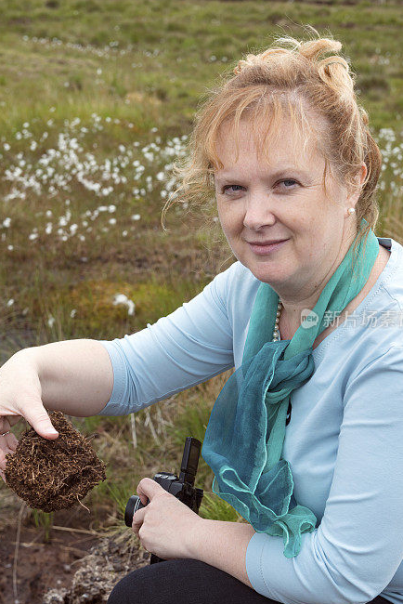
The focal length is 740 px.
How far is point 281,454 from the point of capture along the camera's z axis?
185 centimetres

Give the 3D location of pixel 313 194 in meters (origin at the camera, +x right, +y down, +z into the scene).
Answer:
(0.26, -0.25, 1.75)

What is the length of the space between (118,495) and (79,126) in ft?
20.6

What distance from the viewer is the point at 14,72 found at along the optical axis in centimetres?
1447

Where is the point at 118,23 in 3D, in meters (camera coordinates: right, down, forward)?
(-2.68, -8.97, 24.06)

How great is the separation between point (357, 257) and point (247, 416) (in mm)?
499

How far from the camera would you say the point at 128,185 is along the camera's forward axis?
7053 mm

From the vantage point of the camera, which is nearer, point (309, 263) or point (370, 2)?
point (309, 263)

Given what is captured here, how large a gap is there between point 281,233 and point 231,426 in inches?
23.4

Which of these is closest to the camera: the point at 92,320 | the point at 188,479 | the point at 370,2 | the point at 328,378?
the point at 328,378

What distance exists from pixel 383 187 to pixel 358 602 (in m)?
5.49

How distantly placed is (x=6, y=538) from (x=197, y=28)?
864 inches

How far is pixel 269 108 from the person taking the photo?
68.4 inches

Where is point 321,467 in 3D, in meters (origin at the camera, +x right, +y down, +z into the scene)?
(0.29, 0.40, 1.76)

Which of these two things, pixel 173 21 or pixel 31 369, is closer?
pixel 31 369

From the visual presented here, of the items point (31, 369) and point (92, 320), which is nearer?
point (31, 369)

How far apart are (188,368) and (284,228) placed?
2.54 ft

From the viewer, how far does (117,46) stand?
2079 centimetres

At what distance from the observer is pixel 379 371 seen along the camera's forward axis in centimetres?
162

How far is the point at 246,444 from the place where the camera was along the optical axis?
193 cm

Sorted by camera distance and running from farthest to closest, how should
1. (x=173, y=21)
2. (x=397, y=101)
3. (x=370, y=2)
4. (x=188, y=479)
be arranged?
1. (x=370, y=2)
2. (x=173, y=21)
3. (x=397, y=101)
4. (x=188, y=479)

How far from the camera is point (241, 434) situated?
196 centimetres

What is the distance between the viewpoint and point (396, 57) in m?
18.5
